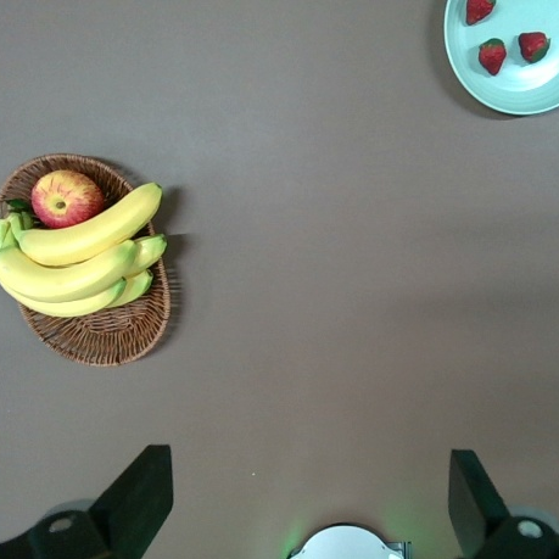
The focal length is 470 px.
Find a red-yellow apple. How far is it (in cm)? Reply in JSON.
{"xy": [65, 197], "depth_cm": 54.3}
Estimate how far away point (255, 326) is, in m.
0.655
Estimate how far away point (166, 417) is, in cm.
69.0
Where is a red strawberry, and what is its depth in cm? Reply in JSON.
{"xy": [534, 43], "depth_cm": 53.4}
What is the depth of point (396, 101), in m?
0.581
